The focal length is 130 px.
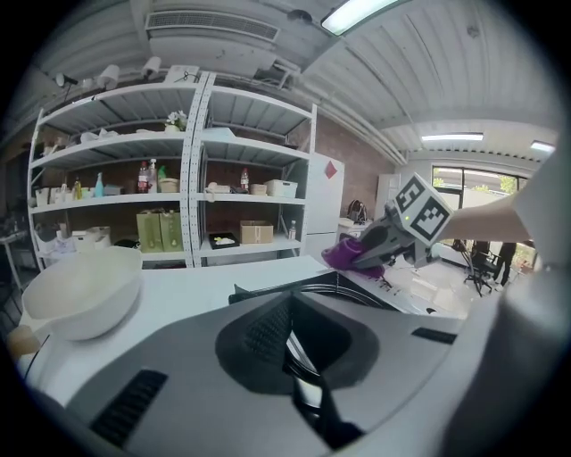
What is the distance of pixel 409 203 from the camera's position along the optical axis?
6.15 inches

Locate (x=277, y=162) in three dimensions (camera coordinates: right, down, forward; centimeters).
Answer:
(-11.5, -75.7, 143.8)

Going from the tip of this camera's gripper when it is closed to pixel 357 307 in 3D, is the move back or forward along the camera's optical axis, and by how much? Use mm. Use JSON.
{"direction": "back", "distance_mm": 40}

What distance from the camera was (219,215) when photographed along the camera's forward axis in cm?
149.0

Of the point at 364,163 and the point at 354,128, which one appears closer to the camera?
the point at 354,128

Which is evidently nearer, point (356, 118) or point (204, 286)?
point (204, 286)

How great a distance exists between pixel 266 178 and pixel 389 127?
8.830ft

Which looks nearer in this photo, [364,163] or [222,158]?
[222,158]

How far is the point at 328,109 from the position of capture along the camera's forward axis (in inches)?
63.22

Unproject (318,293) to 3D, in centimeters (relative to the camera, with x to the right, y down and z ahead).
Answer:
(4.6, 10.1, 19.4)

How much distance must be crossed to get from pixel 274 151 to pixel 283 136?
786 millimetres

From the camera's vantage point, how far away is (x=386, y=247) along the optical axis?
0.648 feet

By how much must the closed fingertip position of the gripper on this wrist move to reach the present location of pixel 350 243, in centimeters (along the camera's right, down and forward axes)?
(11.1, -2.5, 13.4)

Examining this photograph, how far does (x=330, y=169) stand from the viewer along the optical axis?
1361mm

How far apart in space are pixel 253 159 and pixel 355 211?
1.809 m

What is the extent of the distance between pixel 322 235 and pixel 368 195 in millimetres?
2145

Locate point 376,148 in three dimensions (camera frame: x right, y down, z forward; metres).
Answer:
(2.143, -1.948, 2.657)

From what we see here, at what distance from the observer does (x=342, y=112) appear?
5.464ft

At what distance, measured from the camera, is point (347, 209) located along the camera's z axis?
100.99 inches

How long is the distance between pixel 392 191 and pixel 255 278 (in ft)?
11.728

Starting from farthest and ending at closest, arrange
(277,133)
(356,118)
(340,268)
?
(356,118) → (277,133) → (340,268)

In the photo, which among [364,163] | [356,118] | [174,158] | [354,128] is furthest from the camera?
[364,163]

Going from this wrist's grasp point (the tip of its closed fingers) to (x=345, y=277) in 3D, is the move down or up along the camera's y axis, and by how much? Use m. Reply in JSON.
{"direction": "down", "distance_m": 0.045}

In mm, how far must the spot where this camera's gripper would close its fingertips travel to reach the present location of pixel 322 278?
153

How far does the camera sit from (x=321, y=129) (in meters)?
1.918

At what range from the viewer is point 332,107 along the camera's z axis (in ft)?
5.147

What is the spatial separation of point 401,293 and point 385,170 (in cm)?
420.7
